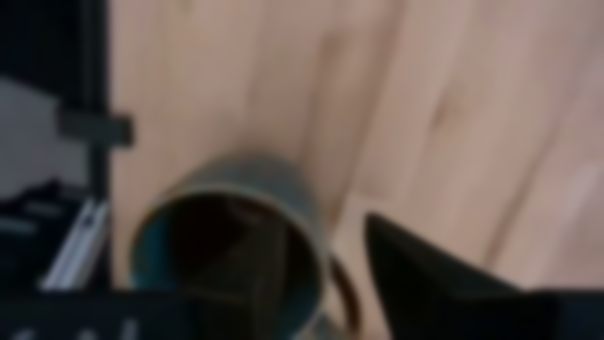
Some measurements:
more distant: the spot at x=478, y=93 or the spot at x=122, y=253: the spot at x=122, y=253
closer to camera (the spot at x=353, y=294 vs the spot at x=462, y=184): the spot at x=462, y=184
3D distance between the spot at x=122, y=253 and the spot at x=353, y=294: 20.9 cm
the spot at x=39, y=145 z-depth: 23.9 cm
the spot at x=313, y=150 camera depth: 23.4 cm
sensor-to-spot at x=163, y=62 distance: 21.6 cm
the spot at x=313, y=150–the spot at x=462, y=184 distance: 11.9 cm
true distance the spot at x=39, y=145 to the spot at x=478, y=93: 33.3 cm
